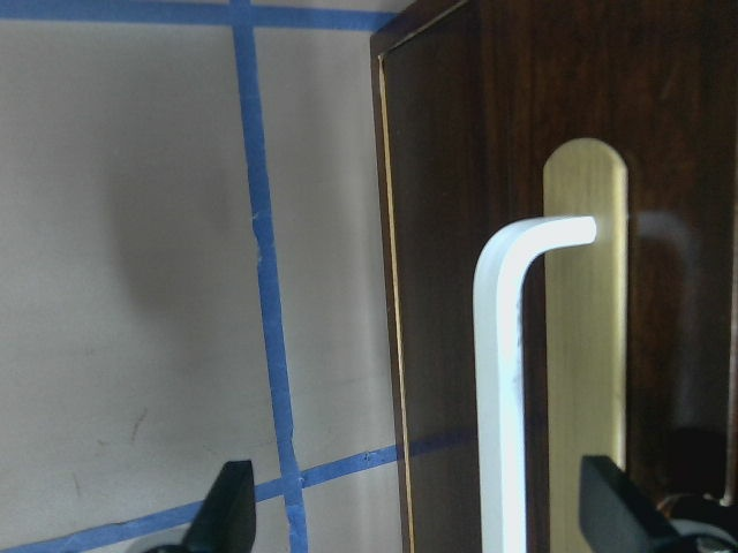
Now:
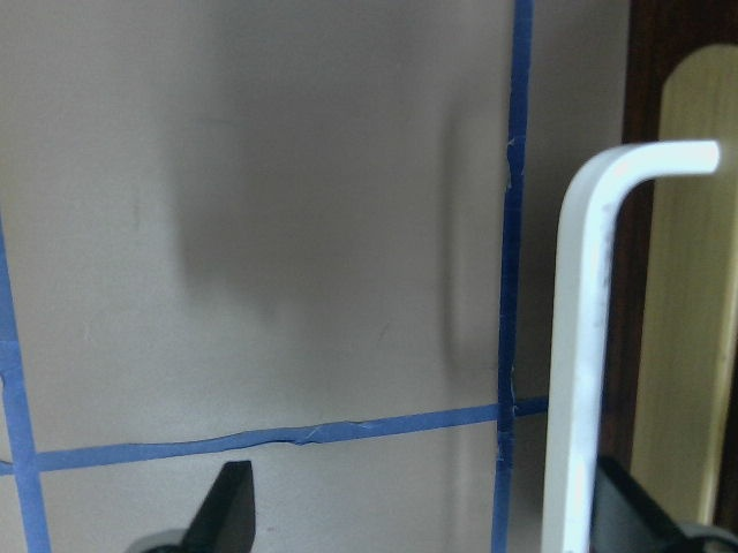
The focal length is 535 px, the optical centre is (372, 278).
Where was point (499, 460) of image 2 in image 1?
[292, 534]
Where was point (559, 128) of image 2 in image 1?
[306, 198]
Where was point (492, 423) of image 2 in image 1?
[279, 498]
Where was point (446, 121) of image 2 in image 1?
[180, 201]
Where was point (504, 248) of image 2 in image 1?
[264, 321]
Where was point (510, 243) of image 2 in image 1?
[270, 316]
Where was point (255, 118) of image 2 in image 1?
out of view
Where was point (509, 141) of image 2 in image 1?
[253, 215]
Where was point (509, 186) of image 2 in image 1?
[259, 259]
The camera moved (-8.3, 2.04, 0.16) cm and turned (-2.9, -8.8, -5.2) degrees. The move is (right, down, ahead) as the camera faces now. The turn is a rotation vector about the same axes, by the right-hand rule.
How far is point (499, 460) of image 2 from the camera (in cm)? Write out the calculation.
Same point in image 1: (292, 534)
Lens distortion: small
Corrected for the turn = (292, 534) rotated by (2.9, 8.8, 5.2) degrees = (355, 494)
Disparity in x = 355 - 499 = -144 px
Pixels from centre = 355 - 372 = -17 px
Depth = (focal length * move right - pixels from centre * move ahead) / disparity = (535 * (-8.3) - (-17) * 0.16) / (-144) = (-4440.5 - (-2.72)) / (-144) = -4437.78 / (-144) = 30.8 cm
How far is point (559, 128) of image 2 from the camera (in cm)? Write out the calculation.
Same point in image 1: (306, 198)
Lens distortion: small
Corrected for the turn = (306, 198) rotated by (2.9, 8.8, 5.2) degrees = (397, 169)
Disparity in x = 397 - 559 = -162 px
Pixels from centre = 397 - 372 = 25 px
Depth = (focal length * move right - pixels from centre * move ahead) / disparity = (535 * (-8.3) - 25 * 0.16) / (-162) = (-4440.5 - 4) / (-162) = -4444.5 / (-162) = 27.4 cm
